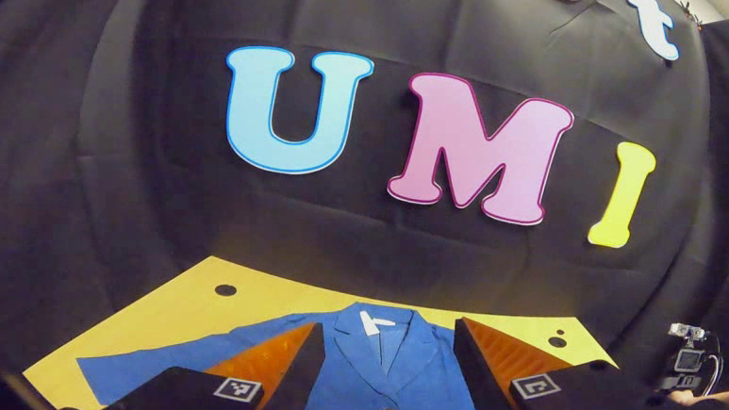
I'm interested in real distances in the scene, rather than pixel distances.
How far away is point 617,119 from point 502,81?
26.9cm

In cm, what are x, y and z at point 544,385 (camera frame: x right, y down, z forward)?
(5.0, 5.9, 6.0)

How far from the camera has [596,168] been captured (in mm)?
461

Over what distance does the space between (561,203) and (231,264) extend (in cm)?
76.5

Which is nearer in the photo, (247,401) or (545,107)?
(247,401)

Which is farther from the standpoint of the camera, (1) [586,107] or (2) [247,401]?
(1) [586,107]

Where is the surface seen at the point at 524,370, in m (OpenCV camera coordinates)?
(0.053, 0.065, 0.077)

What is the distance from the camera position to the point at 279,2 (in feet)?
1.402

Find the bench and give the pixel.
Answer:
[177,309]

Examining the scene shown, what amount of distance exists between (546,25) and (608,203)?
0.424 meters

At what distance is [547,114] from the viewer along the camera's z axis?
1.474 ft

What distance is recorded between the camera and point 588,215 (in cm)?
49.7

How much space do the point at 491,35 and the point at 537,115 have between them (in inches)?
7.19

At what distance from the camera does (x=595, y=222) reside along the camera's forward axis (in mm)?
500

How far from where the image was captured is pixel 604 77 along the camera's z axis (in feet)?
1.302

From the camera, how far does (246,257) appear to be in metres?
0.691

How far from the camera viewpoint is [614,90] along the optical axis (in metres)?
0.403

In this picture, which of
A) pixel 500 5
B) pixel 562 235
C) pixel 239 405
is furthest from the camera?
pixel 562 235
